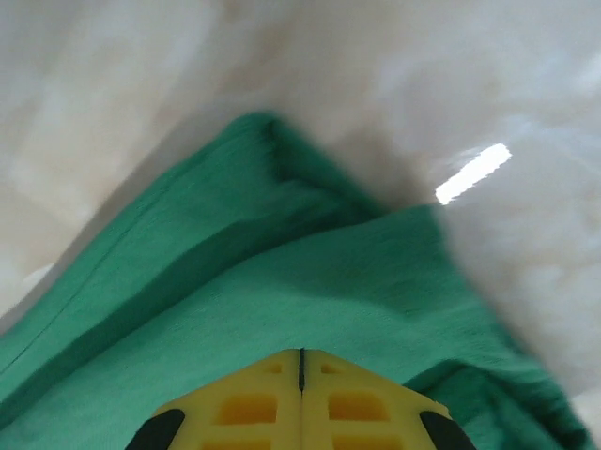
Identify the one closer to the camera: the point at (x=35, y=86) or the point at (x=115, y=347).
The point at (x=35, y=86).
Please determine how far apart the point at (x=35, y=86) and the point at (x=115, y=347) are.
Approximately 8.3 cm.
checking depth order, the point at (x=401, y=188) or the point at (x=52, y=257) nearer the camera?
The point at (x=401, y=188).
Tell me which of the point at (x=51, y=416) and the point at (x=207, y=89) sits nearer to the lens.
The point at (x=207, y=89).
